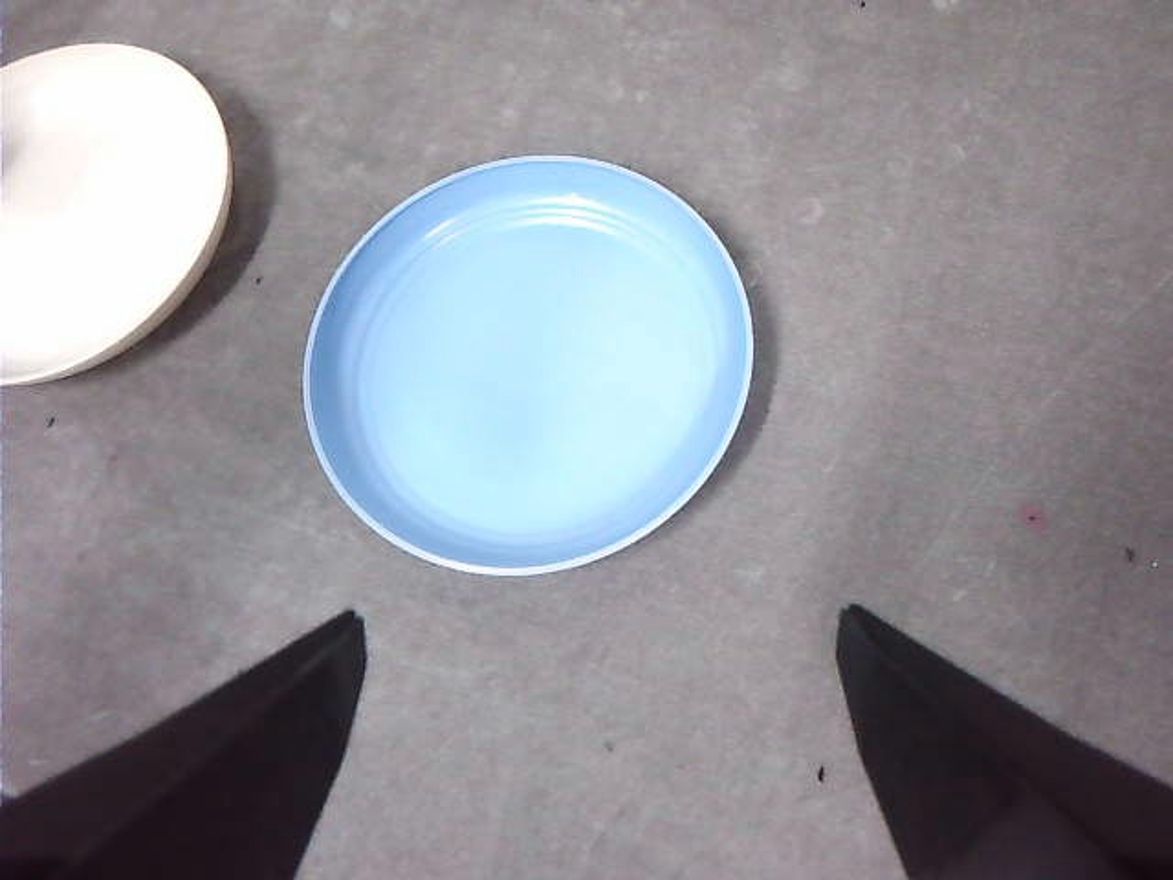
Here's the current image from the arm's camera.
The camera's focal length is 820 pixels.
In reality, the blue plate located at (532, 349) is twenty centimetres wide.
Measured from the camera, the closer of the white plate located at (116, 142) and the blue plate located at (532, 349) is the blue plate.
